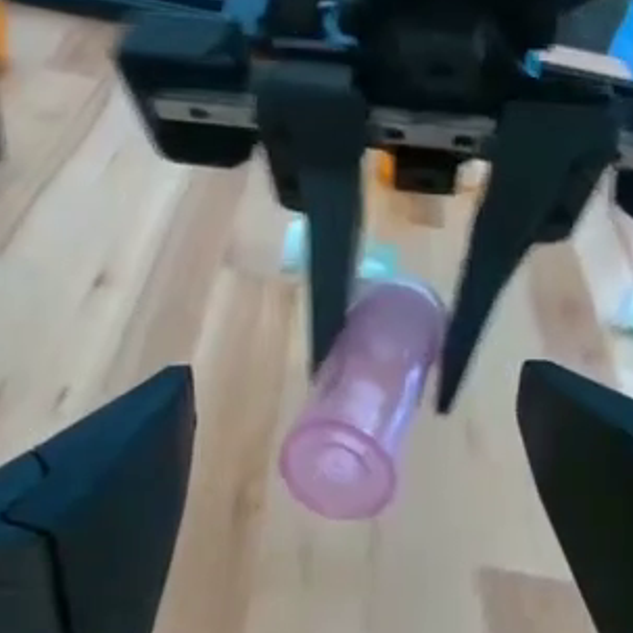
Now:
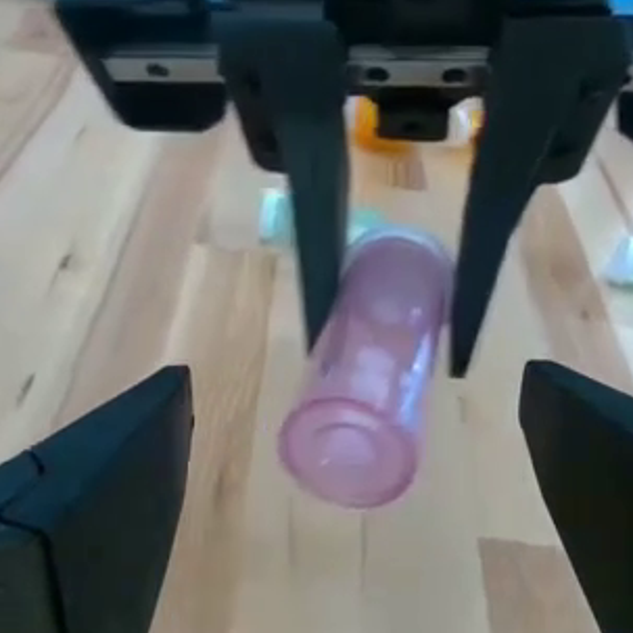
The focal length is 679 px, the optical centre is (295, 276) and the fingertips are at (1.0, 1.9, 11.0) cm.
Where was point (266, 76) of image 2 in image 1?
[295, 129]
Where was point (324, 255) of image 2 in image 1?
[332, 295]
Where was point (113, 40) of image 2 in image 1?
[162, 85]
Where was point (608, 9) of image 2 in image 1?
[605, 93]
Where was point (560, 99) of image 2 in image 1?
[553, 173]
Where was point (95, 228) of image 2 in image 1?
[127, 248]
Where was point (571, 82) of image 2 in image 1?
[563, 160]
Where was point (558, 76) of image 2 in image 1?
[552, 154]
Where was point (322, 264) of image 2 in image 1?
[329, 303]
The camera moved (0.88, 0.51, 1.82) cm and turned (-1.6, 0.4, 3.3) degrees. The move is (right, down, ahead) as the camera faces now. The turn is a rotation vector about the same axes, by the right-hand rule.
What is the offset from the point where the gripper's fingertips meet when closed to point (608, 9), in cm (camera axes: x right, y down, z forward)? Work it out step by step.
In image 1: (605, 93)
Lens distortion: small
Without the rotation = (605, 93) rotated by (1.6, -0.4, -3.3) degrees = (590, 56)
Shift in y = 56 - 9 = 47 px
Pixels from centre = 56 - 276 = -220 px
Depth = (focal length · move down - pixels from centre · move ahead) / shift = (679 · 0.51 - (-220) · 1.82) / 47 = (346.29 - (-400.4)) / 47 = 746.69 / 47 = 15.9 cm
Right of the camera = (x - centre x) · depth / focal length = (608 - 295) · 15.9 / 679 = 7.3 cm
Down from the camera = (y - centre y) · depth / focal length = (9 - 276) · 15.9 / 679 = -6.3 cm
From the fingertips = (right, down, depth) - fingertips = (7.3, -6.3, 15.9) - (1.0, 1.9, 11.0) = (6.3, -8.2, 4.9) cm
Between the fingers? no
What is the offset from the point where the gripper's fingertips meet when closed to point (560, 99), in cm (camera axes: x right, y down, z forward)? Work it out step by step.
In image 1: (553, 173)
Lens distortion: small
Without the rotation = (553, 173) rotated by (1.6, -0.4, -3.3) degrees = (542, 139)
Shift in y = 139 - 99 = 40 px
Pixels from centre = 139 - 276 = -137 px
Depth = (focal length · move down - pixels from centre · move ahead) / shift = (679 · 0.51 - (-137) · 1.82) / 40 = (346.29 - (-249.34)) / 40 = 595.63 / 40 = 14.9 cm
Right of the camera = (x - centre x) · depth / focal length = (560 - 295) · 14.9 / 679 = 5.8 cm
Down from the camera = (y - centre y) · depth / focal length = (99 - 276) · 14.9 / 679 = -3.9 cm
From the fingertips = (right, down, depth) - fingertips = (5.8, -3.9, 14.9) - (1.0, 1.9, 11.0) = (4.8, -5.8, 3.9) cm
Between the fingers? no
